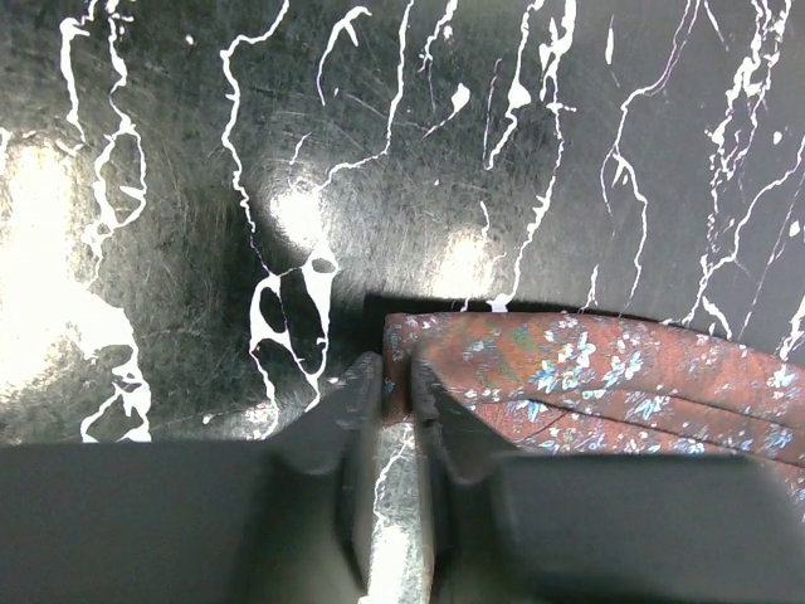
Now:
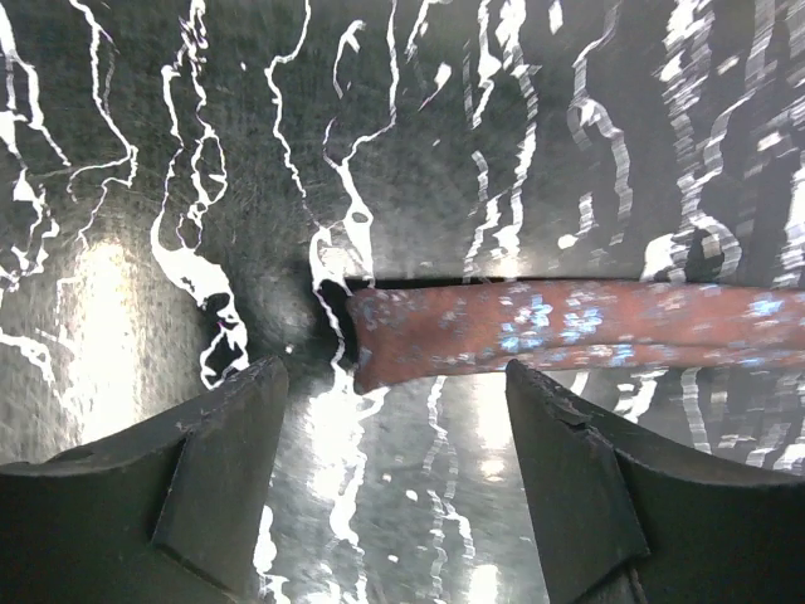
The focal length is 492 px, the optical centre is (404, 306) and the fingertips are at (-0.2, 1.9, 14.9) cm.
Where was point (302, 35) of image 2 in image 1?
[281, 11]
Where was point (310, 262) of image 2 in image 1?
[249, 315]
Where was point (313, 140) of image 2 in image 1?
[276, 159]
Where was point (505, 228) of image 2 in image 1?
[496, 296]
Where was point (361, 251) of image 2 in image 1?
[318, 306]
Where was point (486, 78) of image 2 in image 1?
[510, 112]
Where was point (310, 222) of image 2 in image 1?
[256, 265]
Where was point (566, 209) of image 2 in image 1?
[568, 282]
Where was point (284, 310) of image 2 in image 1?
[206, 372]
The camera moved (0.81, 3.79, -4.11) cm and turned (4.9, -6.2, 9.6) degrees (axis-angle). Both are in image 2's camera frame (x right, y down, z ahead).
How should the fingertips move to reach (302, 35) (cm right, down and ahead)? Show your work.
Same point in image 1: (281, 11)
Lens distortion: small
With the camera's turn undone = (281, 11) rotated by (-4.9, 6.2, -9.6) degrees = (300, 90)
Parallax in y = 90 − 35 = 55 px
Pixels from centre = 90 − 306 = -216 px
Depth = (focal length × move down − pixels from centre × move ahead) / parallax = (492 × 3.79 − (-216) × (-4.11)) / 55 = (1864.68 − 887.76) / 55 = 976.92 / 55 = 17.8 cm
Right of the camera ≈ -3.7 cm
Down from the camera ≈ -10.0 cm
Offset = (right, down, depth) − fingertips = (-3.7, -10.0, 17.8) − (-0.2, 1.9, 14.9) = (-3.5, -11.9, 2.9) cm
Would the fingertips close on that exact spot? no
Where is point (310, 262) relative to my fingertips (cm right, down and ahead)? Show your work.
Same point in image 1: (249, 315)
Lens distortion: small
With the camera's turn undone = (249, 315) rotated by (-4.9, 6.2, -9.6) degrees = (312, 377)
Parallax in y = 377 − 262 = 115 px
Pixels from centre = 377 − 306 = 71 px
Depth = (focal length × move down − pixels from centre × move ahead) / parallax = (492 × 3.79 − 71 × (-4.11)) / 115 = (1864.68 − (-291.81)) / 115 = 2156.49 / 115 = 18.8 cm
Right of the camera = (x − centre x) × depth / focal length = (310 − 404) × 18.8 / 492 = -3.6 cm
Down from the camera = (y − centre y) × depth / focal length = (262 − 306) × 18.8 / 492 = -1.7 cm
Offset = (right, down, depth) − fingertips = (-3.6, -1.7, 18.8) − (-0.2, 1.9, 14.9) = (-3.4, -3.6, 3.9) cm
Would the fingertips close on that exact spot? no
